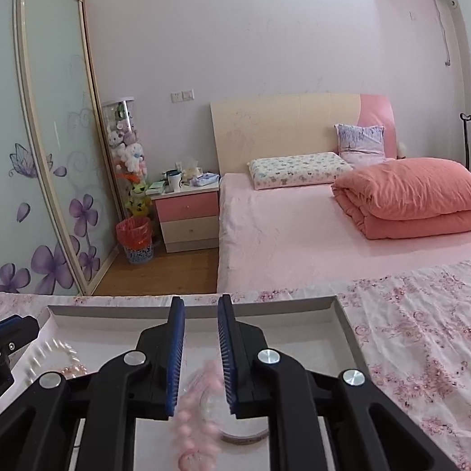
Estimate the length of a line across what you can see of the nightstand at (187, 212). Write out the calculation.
True size ≈ 46.1 cm
Edge pixels: (184, 186), (192, 249)
Size in the image = sqrt((192 - 184)^2 + (249 - 186)^2) = 64 px
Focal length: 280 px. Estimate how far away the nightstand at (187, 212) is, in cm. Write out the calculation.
Distance from the camera = focal length * true size / size in the image = 280 * 46.1 / 64 = 201.7 cm
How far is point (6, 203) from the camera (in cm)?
107.8
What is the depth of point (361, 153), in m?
1.717
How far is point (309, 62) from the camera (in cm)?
172.3
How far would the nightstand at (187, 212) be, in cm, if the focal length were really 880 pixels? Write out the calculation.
Distance from the camera = focal length * true size / size in the image = 880 * 46.1 / 64 = 633.9 cm
